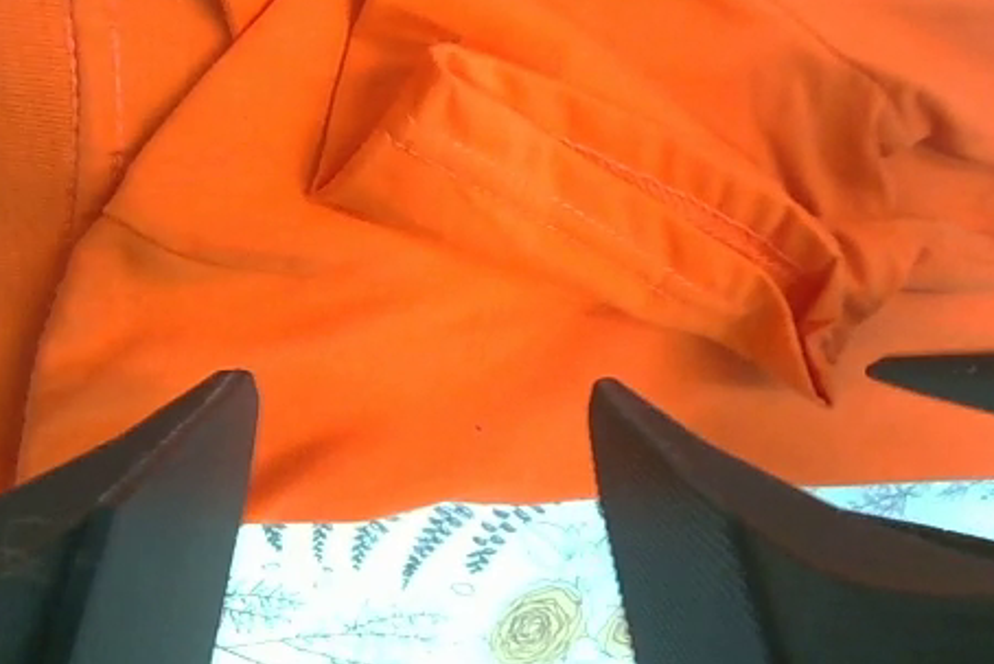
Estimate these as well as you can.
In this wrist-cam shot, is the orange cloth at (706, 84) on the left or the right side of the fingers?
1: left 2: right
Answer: 2
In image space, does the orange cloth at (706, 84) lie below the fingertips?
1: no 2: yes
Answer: 1
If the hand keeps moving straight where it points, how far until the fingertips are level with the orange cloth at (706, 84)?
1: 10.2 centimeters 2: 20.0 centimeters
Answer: 1
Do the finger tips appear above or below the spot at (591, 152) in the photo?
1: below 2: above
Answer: 1
